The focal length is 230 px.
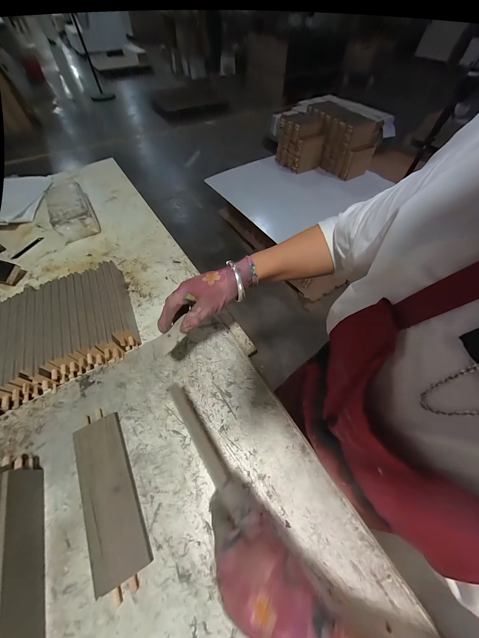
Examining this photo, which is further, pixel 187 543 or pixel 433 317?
pixel 187 543

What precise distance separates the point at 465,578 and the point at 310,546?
20.1cm

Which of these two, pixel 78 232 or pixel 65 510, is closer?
pixel 65 510

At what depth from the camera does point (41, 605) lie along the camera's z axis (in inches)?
10.70

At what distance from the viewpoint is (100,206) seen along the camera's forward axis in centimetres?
76.4

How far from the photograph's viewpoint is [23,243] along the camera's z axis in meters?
0.68

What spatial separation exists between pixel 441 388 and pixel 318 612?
207mm

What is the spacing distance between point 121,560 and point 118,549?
12mm

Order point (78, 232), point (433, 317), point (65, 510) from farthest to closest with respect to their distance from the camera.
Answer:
point (78, 232), point (65, 510), point (433, 317)

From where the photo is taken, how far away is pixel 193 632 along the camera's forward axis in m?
0.26

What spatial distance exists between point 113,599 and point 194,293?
390 millimetres

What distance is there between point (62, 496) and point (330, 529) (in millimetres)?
382

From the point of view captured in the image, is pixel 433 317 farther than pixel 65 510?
No

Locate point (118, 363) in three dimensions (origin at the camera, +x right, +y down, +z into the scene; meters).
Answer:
(-0.234, 0.087, 0.441)

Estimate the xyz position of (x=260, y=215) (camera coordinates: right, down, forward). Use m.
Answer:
(0.150, -0.740, 1.627)

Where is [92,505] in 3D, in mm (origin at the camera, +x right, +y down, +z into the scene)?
(-198, 252, 307)

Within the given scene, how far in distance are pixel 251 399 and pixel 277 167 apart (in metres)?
1.76

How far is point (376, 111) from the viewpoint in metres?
1.63

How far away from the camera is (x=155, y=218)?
2.395ft

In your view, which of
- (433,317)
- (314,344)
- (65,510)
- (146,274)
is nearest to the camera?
(433,317)

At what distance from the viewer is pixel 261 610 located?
0.19 meters

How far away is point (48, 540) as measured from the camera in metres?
0.30

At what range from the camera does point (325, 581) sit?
0.28 metres
